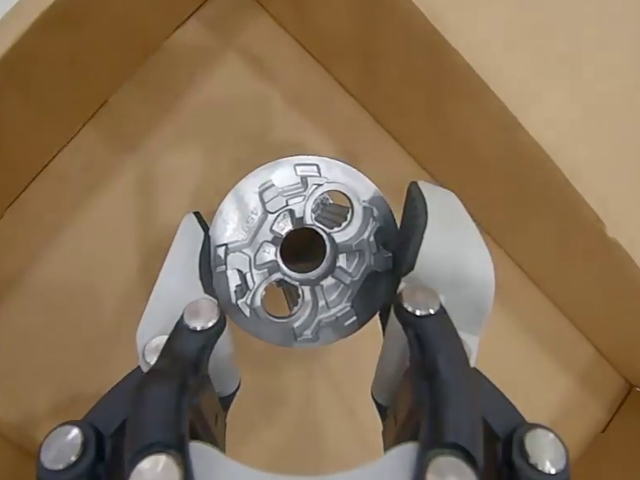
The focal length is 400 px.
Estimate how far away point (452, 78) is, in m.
0.126
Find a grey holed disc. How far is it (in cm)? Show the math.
Position in the image: (301, 252)
Endpoints: (303, 156), (303, 345)
Size in pixels = 345 - 156 = 189 px
Real size ≈ 5.6 cm
Distance from the camera = focal length × real size / size in pixels = 400 × 5.6 / 189 = 11.9 cm
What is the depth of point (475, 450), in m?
0.062
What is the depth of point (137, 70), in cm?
16.7
